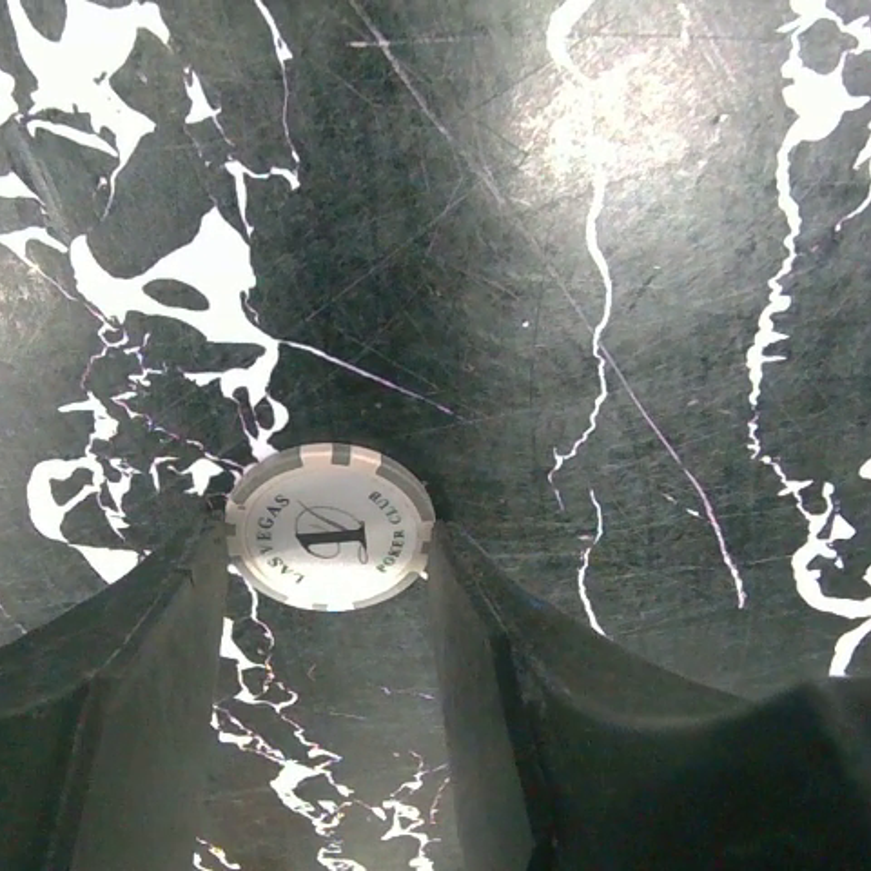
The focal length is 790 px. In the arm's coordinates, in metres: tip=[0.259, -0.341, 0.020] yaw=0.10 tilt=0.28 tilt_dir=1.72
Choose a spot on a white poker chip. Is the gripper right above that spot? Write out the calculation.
White poker chip: pixel (331, 528)
Where the gripper would land: (325, 536)
Error right in the picture ≈ 0.000 m
Error up in the picture ≈ 0.004 m
Picture right, in the arm's axes = (cos(yaw), sin(yaw)) = (cos(0.10), sin(0.10)) = (0.995, 0.100)
Picture up, in the arm's axes = (-sin(yaw), cos(yaw)) = (-0.100, 0.995)
Move = error right * picture right + error up * picture up = 0.000 * (0.995, 0.100) + 0.004 * (-0.100, 0.995) = (0.000, 0.004) m
New position = tip + move = (0.259, -0.341) + (0.000, 0.004) = (0.259, -0.337) m
Distance to move = sqrt(0.000^2 + 0.004^2) = 0.004 m
Lined up (within 0.02 m)? 0.004 < 0.02, so yes
